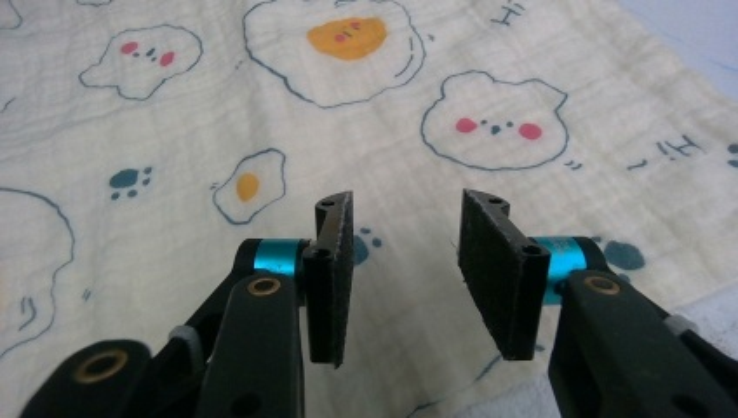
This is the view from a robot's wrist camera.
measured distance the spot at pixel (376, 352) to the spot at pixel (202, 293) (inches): 2.3
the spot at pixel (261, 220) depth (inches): 5.2
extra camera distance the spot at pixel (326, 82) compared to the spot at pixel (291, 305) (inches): 3.9
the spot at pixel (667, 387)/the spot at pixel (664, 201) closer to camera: spot at pixel (667, 387)
